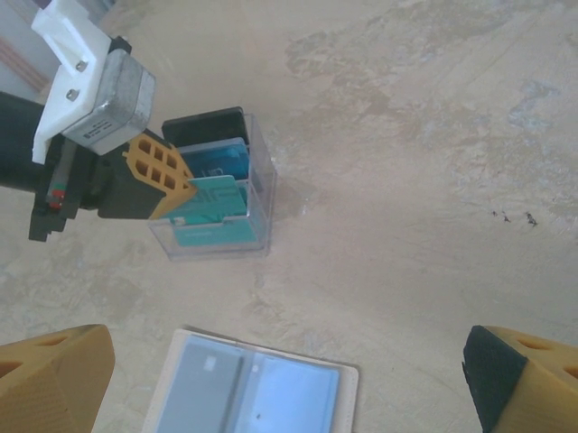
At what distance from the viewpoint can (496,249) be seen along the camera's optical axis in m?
0.268

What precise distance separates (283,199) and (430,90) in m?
0.186

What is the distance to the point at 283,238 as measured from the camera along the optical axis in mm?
330

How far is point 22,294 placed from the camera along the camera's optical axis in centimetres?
40.1

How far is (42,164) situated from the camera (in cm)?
21.1

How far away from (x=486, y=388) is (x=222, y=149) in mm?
272

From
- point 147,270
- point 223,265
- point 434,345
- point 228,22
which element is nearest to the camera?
point 434,345

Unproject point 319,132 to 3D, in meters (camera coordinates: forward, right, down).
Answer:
(0.378, 0.034, -0.087)

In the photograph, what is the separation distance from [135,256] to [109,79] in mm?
243

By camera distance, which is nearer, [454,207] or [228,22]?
[454,207]

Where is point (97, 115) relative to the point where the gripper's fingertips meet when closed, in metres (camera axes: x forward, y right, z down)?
(0.078, -0.093, -0.082)

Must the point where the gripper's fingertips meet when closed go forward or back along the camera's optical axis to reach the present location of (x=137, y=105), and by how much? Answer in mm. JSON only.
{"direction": "forward", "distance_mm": 88}

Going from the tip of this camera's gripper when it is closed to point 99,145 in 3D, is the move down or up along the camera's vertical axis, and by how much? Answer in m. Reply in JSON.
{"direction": "up", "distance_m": 0.072}

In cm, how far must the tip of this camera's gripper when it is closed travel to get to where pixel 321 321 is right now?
19.8

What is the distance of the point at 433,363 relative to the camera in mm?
245

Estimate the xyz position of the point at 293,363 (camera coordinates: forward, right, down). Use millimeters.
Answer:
(271, 5, 114)

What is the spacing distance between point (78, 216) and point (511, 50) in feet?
1.687

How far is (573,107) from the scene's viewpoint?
0.302m

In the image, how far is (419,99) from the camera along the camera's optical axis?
0.357 meters

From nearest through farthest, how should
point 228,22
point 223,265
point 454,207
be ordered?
point 454,207 → point 223,265 → point 228,22

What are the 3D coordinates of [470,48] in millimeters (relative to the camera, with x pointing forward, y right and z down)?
(369, 191, -174)

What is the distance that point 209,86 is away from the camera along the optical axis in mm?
476

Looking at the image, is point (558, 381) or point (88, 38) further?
point (88, 38)

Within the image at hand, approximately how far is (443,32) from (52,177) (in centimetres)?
40.4

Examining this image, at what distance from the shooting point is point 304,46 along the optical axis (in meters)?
0.454

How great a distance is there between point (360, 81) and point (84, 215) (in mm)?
363

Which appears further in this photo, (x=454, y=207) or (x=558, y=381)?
(x=454, y=207)
